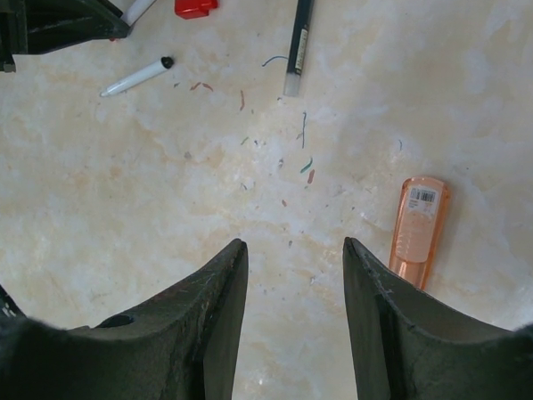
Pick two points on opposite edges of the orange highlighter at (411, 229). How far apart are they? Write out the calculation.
Real span ≈ 2.5 cm
Edges: (396, 225), (439, 237)
Apparent span = √((439 − 396)² + (237 − 225)²) = 45 px
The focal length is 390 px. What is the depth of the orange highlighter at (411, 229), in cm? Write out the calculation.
Depth = focal length × real span / apparent span = 390 × 2.5 / 45 = 21.7 cm
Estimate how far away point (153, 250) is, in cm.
32.7
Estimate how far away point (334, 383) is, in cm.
26.2
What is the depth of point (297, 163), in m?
0.266
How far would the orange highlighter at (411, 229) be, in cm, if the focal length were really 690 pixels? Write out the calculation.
Depth = focal length × real span / apparent span = 690 × 2.5 / 45 = 38.3 cm
